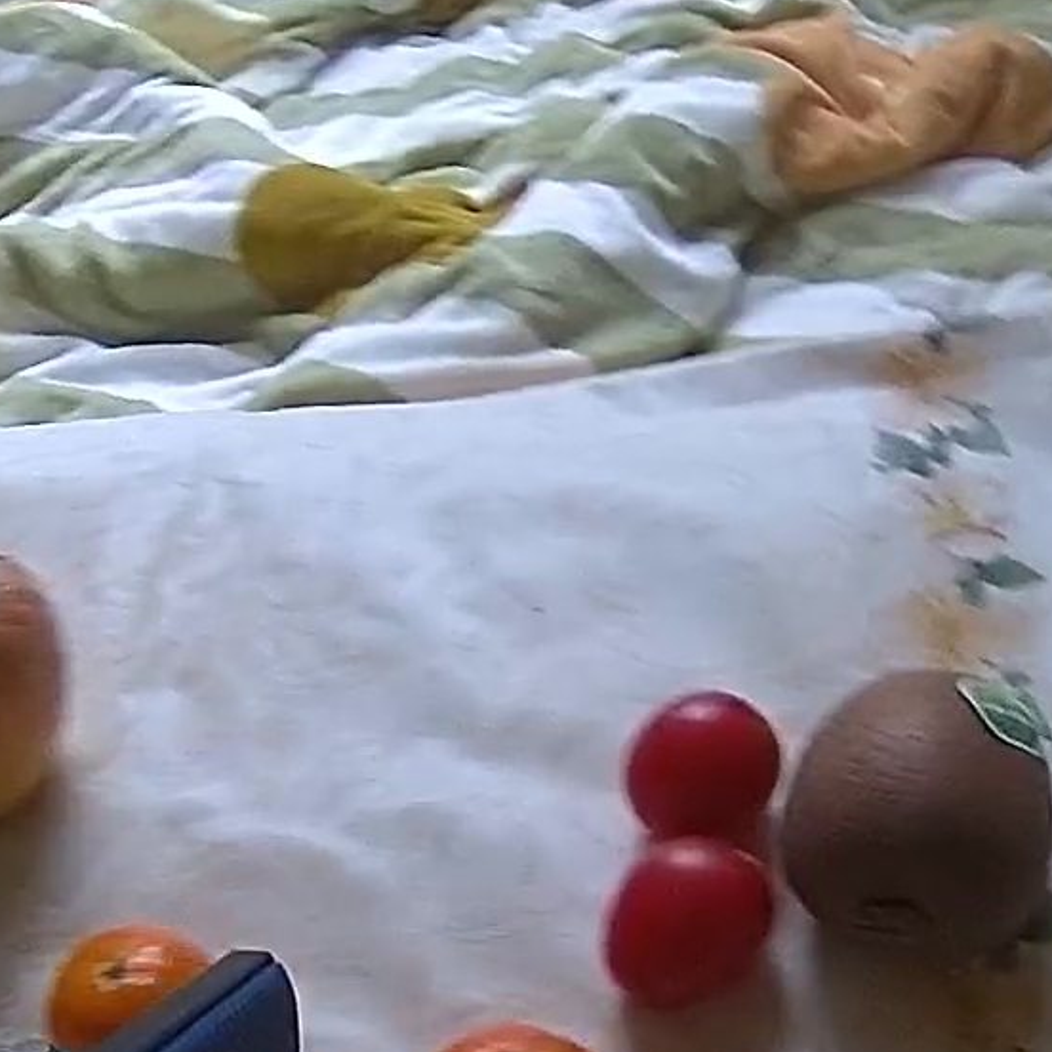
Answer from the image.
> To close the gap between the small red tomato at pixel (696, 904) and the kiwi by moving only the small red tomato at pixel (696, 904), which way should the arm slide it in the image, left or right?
right
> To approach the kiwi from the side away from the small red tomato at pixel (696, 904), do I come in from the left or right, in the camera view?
right
